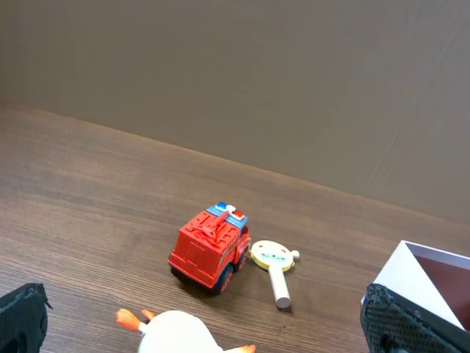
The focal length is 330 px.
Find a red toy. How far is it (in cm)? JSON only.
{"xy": [213, 241], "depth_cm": 29.8}
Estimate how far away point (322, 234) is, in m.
0.477
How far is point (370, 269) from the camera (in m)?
0.431
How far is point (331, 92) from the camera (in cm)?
54.8
